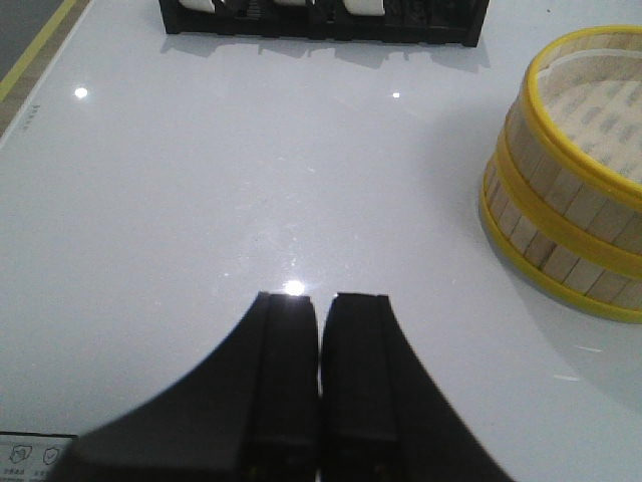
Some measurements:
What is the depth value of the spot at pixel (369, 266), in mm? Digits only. 418
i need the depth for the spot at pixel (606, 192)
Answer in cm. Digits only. 31.8
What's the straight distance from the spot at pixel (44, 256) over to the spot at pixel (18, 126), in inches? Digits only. 7.4
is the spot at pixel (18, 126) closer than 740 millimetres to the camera yes
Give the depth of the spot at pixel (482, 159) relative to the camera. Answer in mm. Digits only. 506
